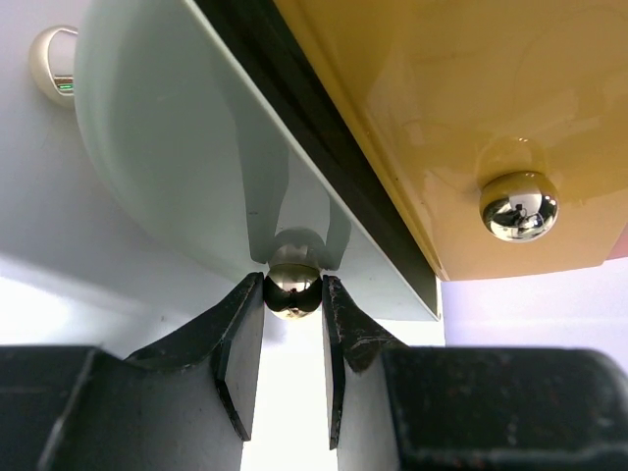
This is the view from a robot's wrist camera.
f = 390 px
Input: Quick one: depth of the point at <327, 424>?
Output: Approx. 11.2 inches.
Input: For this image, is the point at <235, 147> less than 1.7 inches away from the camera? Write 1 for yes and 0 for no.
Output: 0
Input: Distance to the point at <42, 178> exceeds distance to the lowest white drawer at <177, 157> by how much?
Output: Approx. 1.1 inches.
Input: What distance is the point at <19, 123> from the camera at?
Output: Approx. 4.8 inches.
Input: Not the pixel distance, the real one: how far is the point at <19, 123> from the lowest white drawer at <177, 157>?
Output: Approx. 2.5 inches.
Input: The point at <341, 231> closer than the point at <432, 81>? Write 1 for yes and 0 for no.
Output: 0
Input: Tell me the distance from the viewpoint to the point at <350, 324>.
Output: Approx. 3.6 inches.
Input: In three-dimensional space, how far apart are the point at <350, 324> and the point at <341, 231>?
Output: Approx. 1.5 inches.
